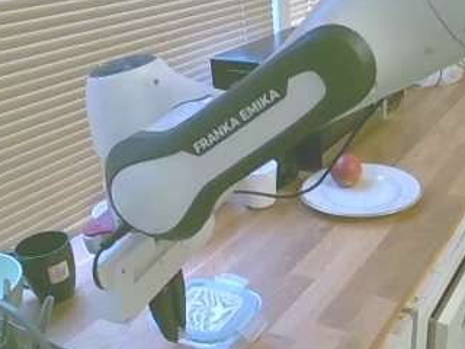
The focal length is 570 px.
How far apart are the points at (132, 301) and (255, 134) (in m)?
0.28
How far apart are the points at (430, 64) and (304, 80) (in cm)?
9.6
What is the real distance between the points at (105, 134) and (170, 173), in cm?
14.1
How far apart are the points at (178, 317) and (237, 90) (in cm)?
38.4
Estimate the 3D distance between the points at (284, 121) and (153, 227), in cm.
14.9
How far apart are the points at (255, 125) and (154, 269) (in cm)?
27.9
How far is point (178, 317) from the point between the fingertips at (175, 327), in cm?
2.5
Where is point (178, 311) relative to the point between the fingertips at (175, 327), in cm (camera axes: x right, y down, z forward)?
0.7, -2.4, -1.7
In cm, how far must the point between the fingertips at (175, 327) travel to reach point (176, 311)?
3.5
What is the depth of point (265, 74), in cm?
41.3
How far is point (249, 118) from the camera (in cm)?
42.4
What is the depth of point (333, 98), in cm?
40.7
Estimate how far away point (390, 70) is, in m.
0.41
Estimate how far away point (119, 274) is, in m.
0.58
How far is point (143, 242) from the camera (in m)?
0.61
